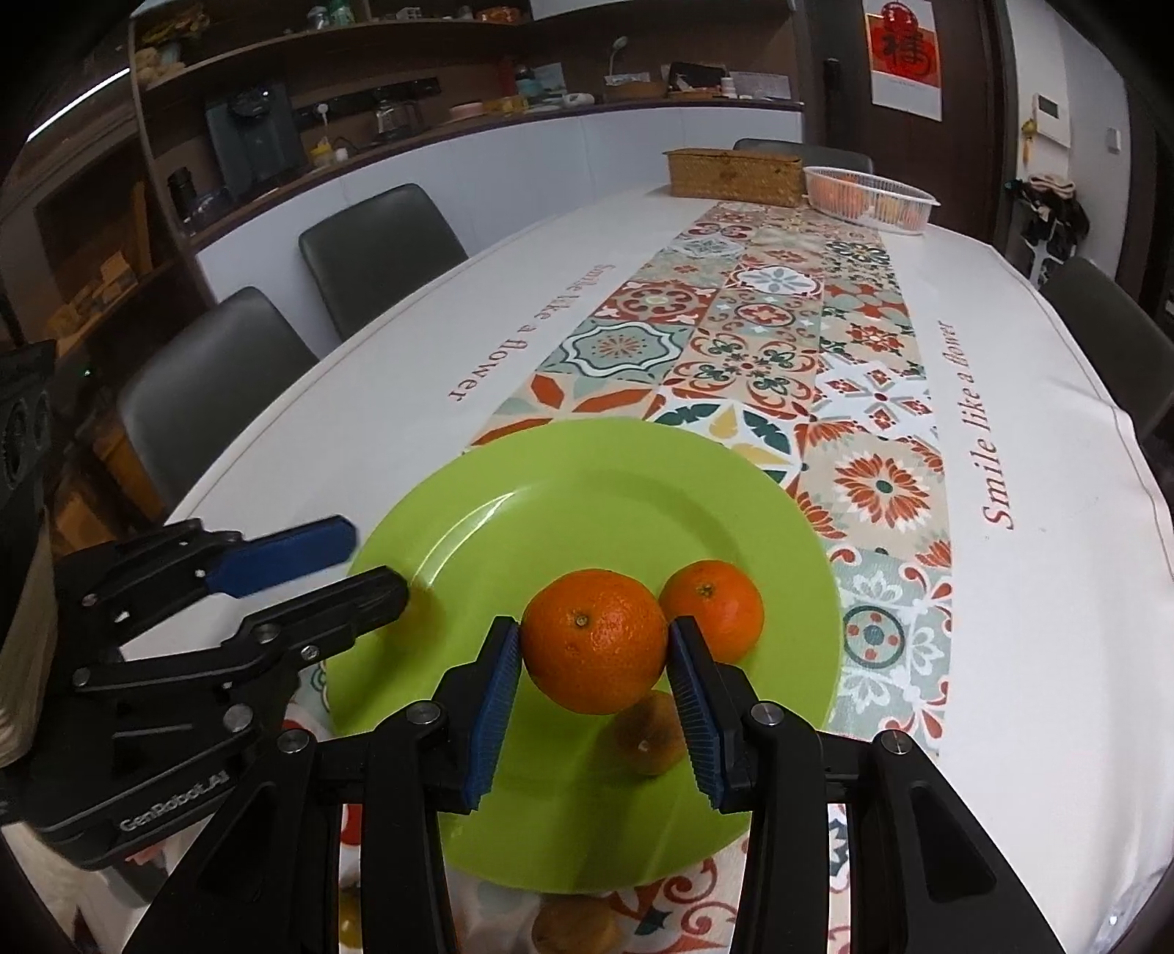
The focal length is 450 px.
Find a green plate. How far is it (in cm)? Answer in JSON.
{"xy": [633, 498], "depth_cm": 21.9}
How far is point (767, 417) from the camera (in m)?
0.259
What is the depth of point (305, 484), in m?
0.288
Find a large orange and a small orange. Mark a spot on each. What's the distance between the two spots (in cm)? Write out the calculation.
Large orange: at (593, 630), depth ≈ 10.4 cm
Small orange: at (711, 591), depth ≈ 15.0 cm
Gap in the image plane ≈ 4.0 cm
Depth gap = 15.0 − 10.4 = 4.6 cm
Total distance = √(gap in the image plane² + depth gap²) = √(4.0² + 4.6²) = 6.1 cm
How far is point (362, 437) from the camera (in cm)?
31.3
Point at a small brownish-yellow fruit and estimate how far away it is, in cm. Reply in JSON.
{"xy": [650, 740], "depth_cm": 12.7}
